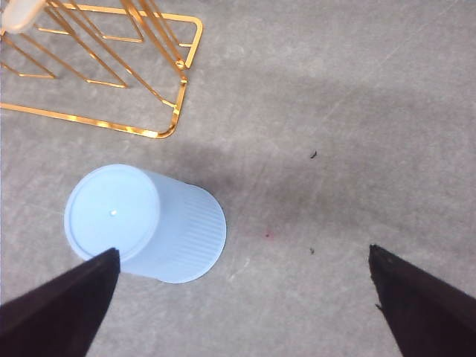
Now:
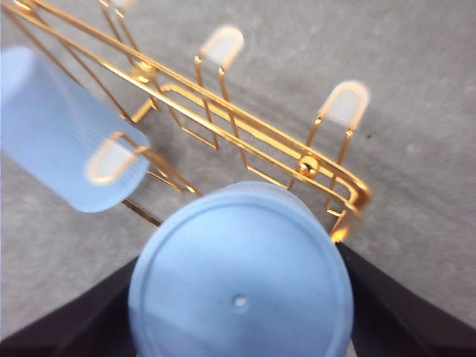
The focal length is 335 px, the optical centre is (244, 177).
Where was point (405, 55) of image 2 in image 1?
out of view
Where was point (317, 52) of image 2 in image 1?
out of view
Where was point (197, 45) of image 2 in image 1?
out of view
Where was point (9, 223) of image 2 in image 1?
out of view
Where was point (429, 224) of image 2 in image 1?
[263, 23]
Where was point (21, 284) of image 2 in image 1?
out of view
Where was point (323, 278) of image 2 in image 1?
moved
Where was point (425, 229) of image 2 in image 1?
[261, 28]
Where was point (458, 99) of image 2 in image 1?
out of view
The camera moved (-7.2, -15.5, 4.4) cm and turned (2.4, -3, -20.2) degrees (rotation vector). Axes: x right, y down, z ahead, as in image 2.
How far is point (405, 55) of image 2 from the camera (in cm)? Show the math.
In image 1: out of view, so can't triangulate
Estimated depth ≈ 34.0 cm
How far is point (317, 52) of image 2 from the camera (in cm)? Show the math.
In image 1: out of view, so can't triangulate
Estimated depth ≈ 35.4 cm
